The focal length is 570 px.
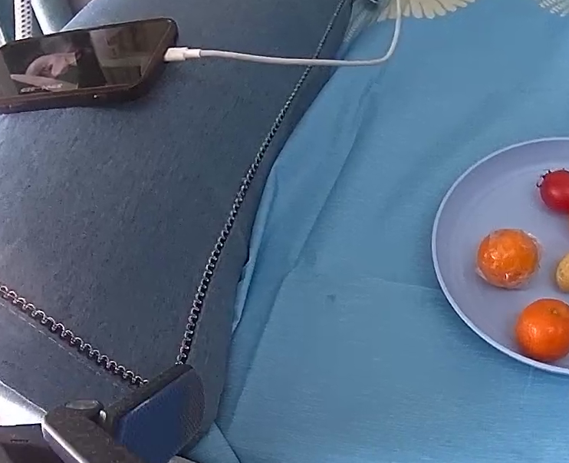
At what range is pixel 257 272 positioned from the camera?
1.379 ft

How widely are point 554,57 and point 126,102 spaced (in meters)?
0.382

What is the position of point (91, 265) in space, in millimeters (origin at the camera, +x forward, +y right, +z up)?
(296, -105, -18)

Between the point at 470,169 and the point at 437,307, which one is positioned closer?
the point at 437,307

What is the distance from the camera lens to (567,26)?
1.634 ft

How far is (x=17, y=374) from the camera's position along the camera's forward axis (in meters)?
0.258

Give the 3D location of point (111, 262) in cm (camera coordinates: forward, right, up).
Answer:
(30.5, -9.6, -1.6)

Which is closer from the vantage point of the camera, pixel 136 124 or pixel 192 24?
pixel 136 124

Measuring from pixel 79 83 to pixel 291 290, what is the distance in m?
0.198

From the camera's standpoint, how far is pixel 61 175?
31.1cm

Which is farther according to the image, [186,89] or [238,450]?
[186,89]

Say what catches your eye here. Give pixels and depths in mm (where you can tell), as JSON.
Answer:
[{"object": "blue sofa armrest", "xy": [118, 212], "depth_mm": 315}, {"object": "dark phone", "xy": [72, 67], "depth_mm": 350}, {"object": "plastic-wrapped mandarin", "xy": [509, 259], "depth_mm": 329}, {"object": "pale blue plate", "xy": [463, 273], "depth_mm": 352}, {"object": "white charging cable", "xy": [287, 58]}]

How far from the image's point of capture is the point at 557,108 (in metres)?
0.432

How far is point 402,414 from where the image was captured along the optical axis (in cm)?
31.5

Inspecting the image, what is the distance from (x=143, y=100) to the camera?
1.136ft

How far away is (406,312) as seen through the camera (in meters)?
0.358

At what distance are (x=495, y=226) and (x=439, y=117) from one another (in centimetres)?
13.4

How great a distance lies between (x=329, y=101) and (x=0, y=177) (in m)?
0.298
